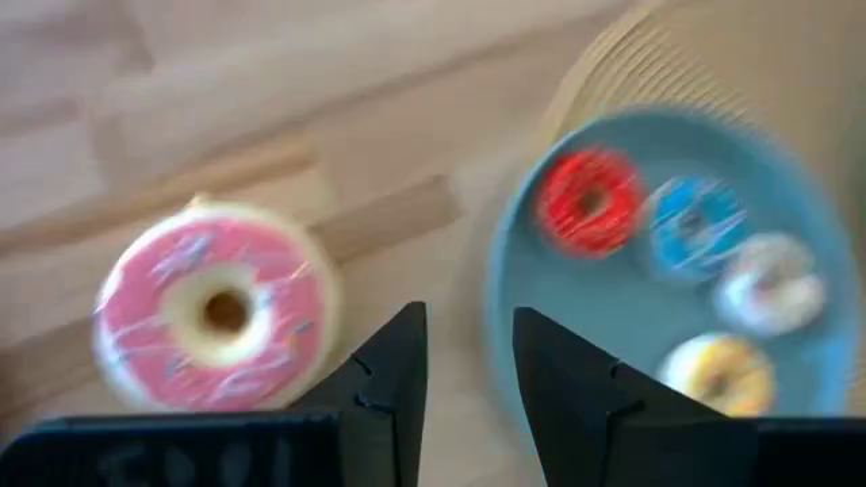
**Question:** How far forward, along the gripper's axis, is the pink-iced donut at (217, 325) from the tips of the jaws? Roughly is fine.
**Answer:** 5 centimeters in the pointing direction.

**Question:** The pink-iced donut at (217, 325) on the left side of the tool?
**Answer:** Yep.

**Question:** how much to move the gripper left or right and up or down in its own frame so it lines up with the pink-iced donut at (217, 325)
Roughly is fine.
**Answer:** The gripper should go 9 centimeters left and 3 centimeters down.

